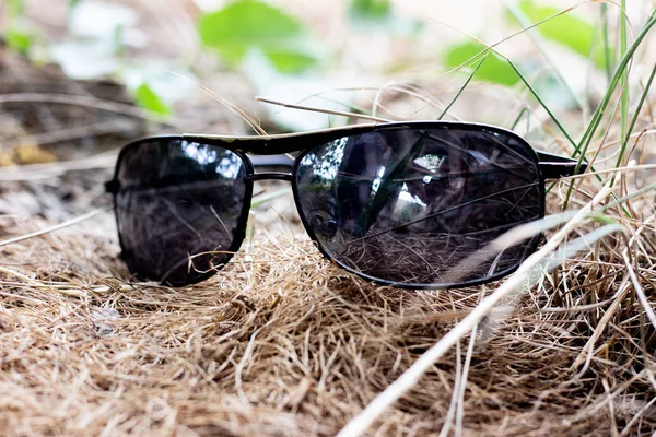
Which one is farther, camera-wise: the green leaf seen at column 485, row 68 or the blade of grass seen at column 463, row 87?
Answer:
green leaf
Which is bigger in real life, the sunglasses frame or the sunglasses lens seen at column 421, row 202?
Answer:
sunglasses frame
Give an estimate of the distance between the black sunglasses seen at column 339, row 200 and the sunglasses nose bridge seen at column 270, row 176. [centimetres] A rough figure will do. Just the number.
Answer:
2
